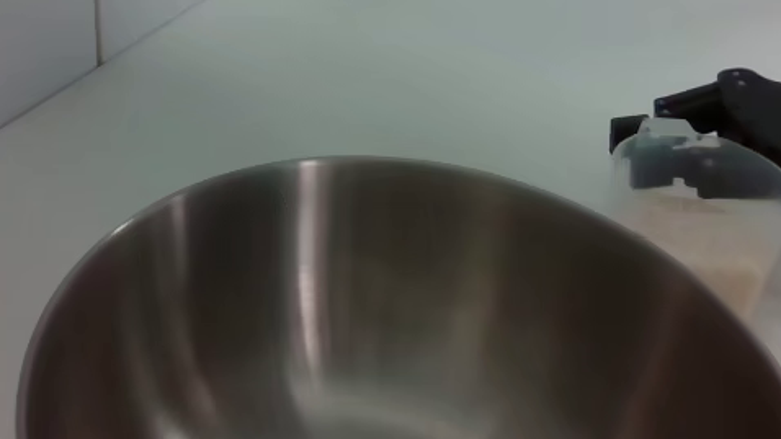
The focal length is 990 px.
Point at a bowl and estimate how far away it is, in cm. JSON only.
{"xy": [330, 328], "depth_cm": 38.9}
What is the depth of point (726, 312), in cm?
31.9
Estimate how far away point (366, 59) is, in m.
0.633
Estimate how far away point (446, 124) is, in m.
0.570
